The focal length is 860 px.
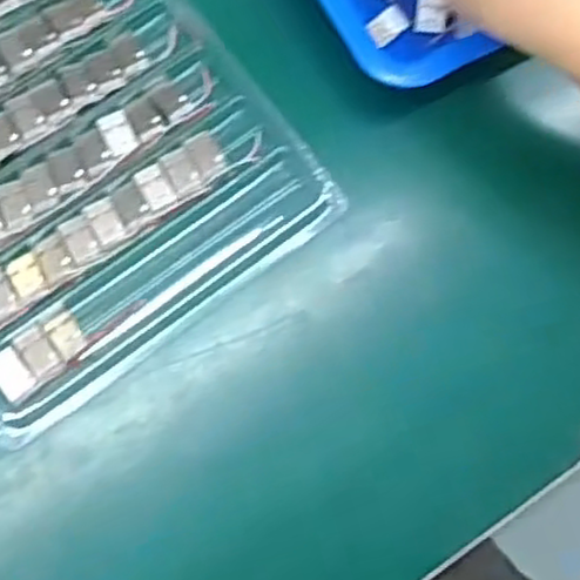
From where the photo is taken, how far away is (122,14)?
35.4 cm

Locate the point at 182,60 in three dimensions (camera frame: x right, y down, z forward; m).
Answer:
(-0.045, -0.097, 0.352)

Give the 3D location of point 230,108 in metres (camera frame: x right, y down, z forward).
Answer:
(-0.025, -0.076, 0.352)

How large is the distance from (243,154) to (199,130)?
0.069 feet

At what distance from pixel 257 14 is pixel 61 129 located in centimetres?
10.2

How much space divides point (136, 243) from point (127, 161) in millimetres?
34

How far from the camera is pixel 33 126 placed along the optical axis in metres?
0.338

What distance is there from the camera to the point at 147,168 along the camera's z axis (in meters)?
0.340

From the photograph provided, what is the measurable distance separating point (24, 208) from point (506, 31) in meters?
0.193

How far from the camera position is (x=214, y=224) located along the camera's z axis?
343 mm

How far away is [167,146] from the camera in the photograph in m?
0.344

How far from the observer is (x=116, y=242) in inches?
13.09

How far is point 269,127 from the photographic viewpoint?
353 mm

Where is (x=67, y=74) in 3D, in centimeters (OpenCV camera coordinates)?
(-9.3, -9.0, 34.4)

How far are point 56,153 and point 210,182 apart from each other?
0.063m

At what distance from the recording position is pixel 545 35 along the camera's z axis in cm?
30.5

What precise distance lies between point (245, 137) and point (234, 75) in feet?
0.096

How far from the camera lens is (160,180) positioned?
1.115 feet
